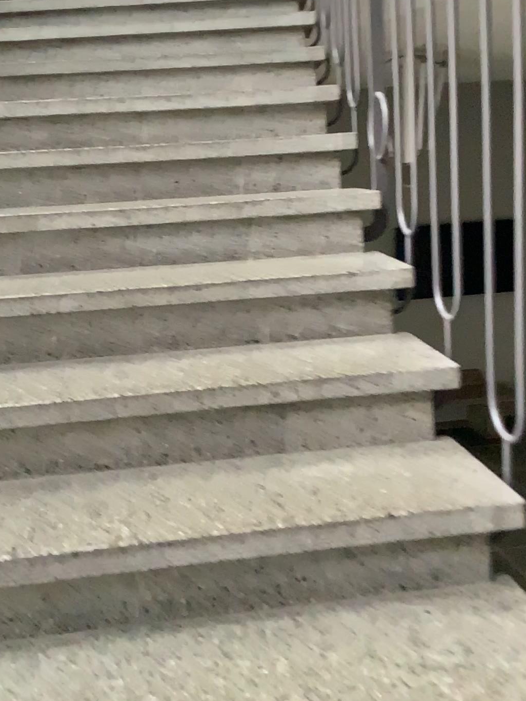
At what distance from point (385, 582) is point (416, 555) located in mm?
69

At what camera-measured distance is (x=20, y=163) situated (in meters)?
2.36

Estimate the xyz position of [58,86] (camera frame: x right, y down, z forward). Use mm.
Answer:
(-722, -931, 2815)

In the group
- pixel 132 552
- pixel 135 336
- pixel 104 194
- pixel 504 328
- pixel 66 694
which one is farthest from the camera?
pixel 104 194

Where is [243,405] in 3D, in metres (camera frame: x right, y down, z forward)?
(-0.04, 0.11, 1.60)

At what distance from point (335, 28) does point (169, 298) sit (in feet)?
4.60

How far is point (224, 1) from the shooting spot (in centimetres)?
333

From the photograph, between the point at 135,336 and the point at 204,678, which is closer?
the point at 204,678

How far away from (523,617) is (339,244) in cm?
109

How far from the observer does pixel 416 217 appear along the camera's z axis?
187 centimetres

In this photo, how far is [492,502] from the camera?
140 centimetres

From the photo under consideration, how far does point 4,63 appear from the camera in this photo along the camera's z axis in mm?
2959

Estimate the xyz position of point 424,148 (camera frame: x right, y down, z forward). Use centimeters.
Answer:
(36, -46, 183)

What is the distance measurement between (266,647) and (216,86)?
196 centimetres

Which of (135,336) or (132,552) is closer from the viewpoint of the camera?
(132,552)

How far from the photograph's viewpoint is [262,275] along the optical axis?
6.42ft

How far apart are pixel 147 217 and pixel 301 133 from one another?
0.62 metres

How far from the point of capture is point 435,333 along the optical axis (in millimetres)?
1871

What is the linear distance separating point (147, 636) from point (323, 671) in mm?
299

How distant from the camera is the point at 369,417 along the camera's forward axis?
1.65 metres

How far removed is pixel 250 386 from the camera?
1605 mm

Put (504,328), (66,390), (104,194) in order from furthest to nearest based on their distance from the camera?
(104,194), (66,390), (504,328)

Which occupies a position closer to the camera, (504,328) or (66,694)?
(66,694)
